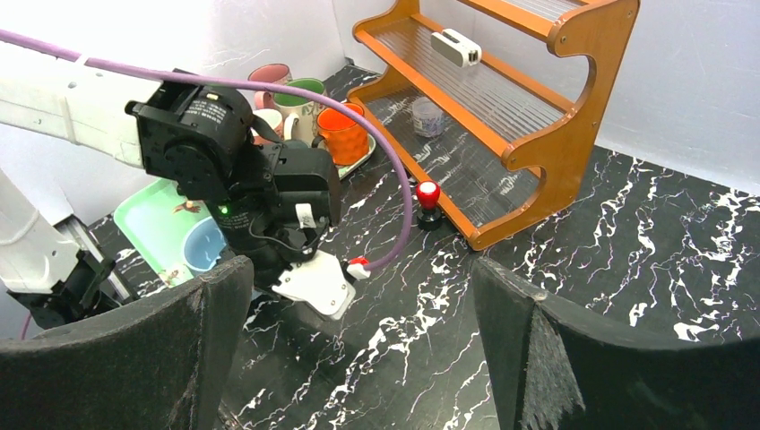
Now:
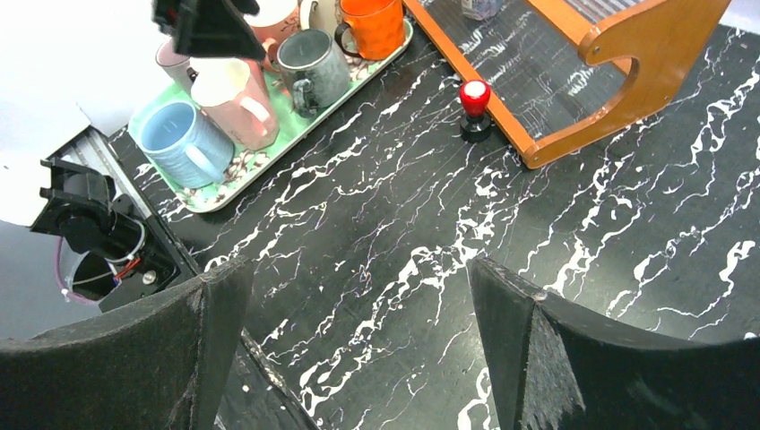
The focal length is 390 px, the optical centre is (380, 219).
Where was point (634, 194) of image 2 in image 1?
[556, 269]
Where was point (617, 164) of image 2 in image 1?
[542, 246]
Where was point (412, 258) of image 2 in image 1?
[380, 327]
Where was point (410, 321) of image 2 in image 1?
[381, 383]
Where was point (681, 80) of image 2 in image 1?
[579, 184]
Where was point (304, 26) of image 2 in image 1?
[286, 137]
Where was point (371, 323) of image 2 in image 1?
[345, 387]
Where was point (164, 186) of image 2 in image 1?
[146, 269]
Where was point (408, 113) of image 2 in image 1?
[373, 207]
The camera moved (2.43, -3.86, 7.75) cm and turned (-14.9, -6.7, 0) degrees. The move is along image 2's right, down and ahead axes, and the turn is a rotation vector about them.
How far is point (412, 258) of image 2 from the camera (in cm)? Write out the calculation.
Match in image 1: (380, 327)
Lens distortion: small
With the camera's turn undone = (380, 327) rotated by (14.9, 6.7, 0) degrees = (425, 223)
Disparity in y = 223 - 258 = -35 px
Pixels from centre = 223 - 219 = 4 px
Depth = (focal length * move down - pixels from centre * move ahead) / disparity = (390 * (-3.86) - 4 * 7.75) / (-35) = (-1505.4 - 31) / (-35) = -1536.4 / (-35) = 43.9 cm
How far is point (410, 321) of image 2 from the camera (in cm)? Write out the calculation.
Match in image 1: (381, 383)
Lens distortion: small
With the camera's turn undone = (381, 383) rotated by (14.9, 6.7, 0) degrees = (425, 274)
Disparity in y = 274 - 321 = -47 px
Pixels from centre = 274 - 219 = 55 px
Depth = (focal length * move down - pixels from centre * move ahead) / disparity = (390 * (-3.86) - 55 * 7.75) / (-47) = (-1505.4 - 426.25) / (-47) = -1931.65 / (-47) = 41.1 cm
